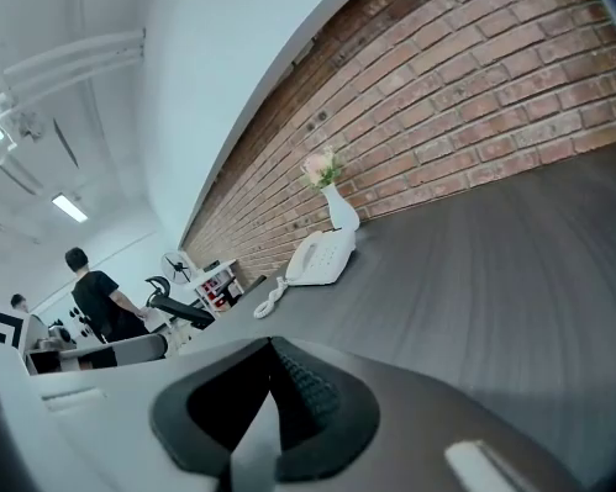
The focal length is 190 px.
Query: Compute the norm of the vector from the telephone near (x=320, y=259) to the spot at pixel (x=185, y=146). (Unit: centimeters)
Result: 130.2 centimeters
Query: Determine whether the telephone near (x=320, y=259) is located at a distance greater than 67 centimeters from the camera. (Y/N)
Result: N
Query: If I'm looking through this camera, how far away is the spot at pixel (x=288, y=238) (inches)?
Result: 45.2 inches
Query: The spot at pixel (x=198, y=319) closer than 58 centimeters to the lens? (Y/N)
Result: N
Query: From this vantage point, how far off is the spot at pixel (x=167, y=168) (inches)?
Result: 59.2 inches
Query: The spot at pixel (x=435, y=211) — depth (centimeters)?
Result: 50.1 centimeters
